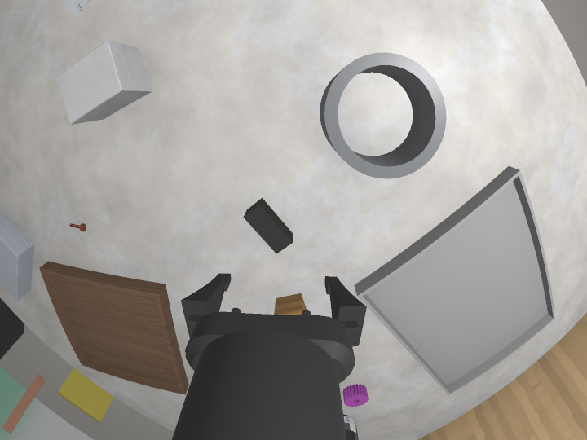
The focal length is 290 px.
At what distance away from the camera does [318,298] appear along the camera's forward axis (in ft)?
1.019

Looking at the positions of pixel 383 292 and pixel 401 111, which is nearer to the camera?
pixel 401 111

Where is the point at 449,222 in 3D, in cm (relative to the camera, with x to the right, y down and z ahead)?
(15.8, 0.2, 26.4)

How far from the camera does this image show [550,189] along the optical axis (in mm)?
255

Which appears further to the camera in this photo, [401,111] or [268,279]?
[268,279]

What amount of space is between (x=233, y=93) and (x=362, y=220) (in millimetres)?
168

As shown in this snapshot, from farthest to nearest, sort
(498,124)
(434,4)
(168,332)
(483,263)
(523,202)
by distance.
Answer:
1. (168,332)
2. (483,263)
3. (523,202)
4. (498,124)
5. (434,4)

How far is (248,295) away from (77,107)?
255mm

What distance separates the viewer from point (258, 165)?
257 mm

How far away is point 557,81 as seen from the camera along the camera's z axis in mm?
206

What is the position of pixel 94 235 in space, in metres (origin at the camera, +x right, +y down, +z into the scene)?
(-0.236, 0.019, 0.288)

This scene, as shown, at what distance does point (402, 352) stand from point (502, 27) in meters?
0.411

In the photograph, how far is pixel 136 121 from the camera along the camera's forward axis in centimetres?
24.0

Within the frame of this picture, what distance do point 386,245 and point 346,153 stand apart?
0.123 meters

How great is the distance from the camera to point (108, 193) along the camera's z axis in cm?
26.8

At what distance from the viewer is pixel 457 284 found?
300mm

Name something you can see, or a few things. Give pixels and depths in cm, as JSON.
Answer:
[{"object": "cube", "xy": [289, 305], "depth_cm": 29.3}, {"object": "bolt", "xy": [81, 226], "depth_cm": 27.5}, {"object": "block", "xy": [268, 226], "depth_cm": 25.7}, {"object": "tray", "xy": [468, 286], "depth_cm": 30.2}, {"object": "gear", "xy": [355, 395], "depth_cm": 35.3}]

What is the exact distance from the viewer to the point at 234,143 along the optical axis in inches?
9.82
